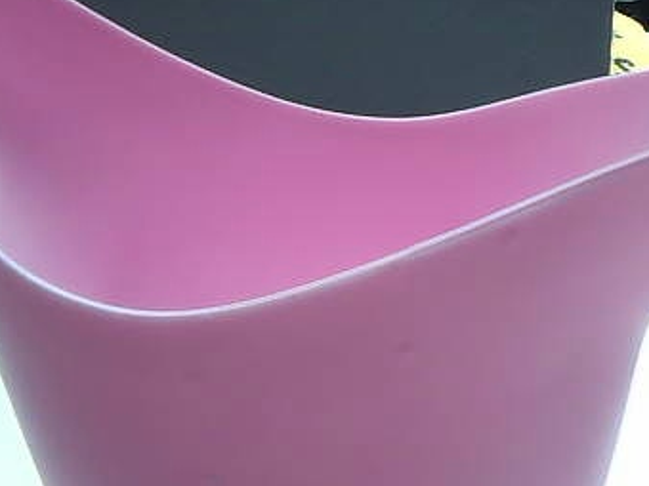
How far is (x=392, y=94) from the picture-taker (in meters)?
0.536

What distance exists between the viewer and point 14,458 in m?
0.426

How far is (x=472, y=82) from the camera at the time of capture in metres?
0.525

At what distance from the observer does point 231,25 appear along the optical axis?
53.4 centimetres

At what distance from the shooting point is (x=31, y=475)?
0.415 meters

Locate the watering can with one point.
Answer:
[403,378]

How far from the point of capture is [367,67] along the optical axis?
1.745ft

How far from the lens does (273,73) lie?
543 mm
